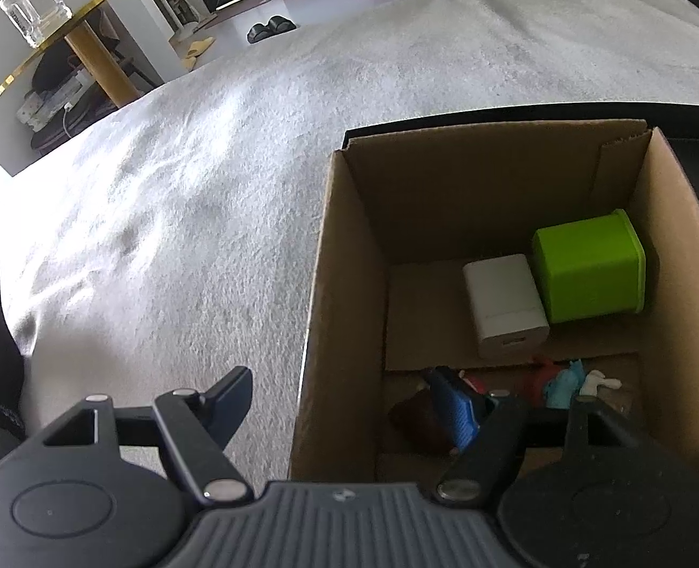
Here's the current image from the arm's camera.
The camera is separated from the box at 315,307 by 13 centimetres.
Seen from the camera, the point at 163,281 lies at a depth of 30 centimetres.
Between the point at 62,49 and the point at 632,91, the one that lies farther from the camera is the point at 62,49.
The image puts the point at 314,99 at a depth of 39 centimetres.
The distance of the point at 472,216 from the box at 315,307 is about 10 centimetres.
